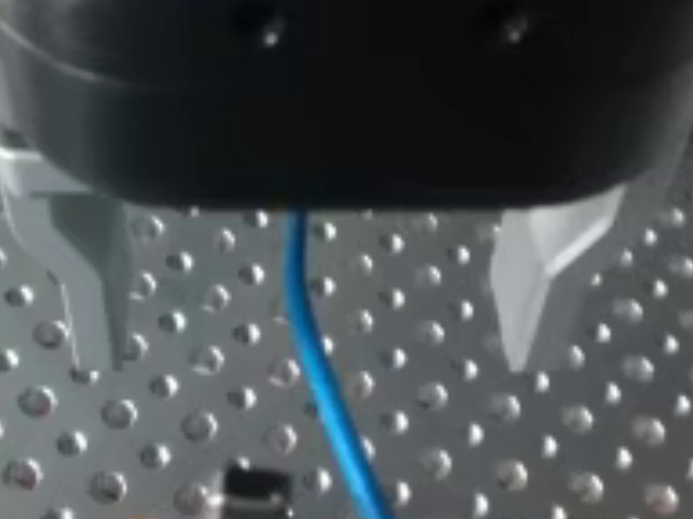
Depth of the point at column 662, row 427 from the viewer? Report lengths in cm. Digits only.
30.4
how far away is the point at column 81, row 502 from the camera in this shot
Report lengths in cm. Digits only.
24.6
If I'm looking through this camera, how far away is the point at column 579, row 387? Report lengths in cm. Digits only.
30.4
